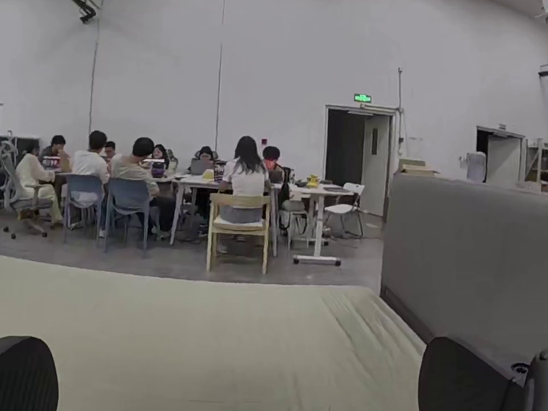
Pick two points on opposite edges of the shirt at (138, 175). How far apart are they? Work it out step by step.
Physical size ≈ 51.8 cm
Endpoints: (111, 162), (158, 185)
Apparent size = √((158 − 111)² + (185 − 162)²) = 52 px
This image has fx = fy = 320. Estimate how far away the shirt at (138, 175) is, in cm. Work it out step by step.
Depth = focal length × physical size ÷ apparent size = 320 × 51.8 ÷ 52 = 318.8 cm
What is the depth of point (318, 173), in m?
6.074
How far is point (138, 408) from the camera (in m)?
0.578
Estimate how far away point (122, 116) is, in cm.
597.5
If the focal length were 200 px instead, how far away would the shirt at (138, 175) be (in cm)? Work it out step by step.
Depth = focal length × physical size ÷ apparent size = 200 × 51.8 ÷ 52 = 199.2 cm
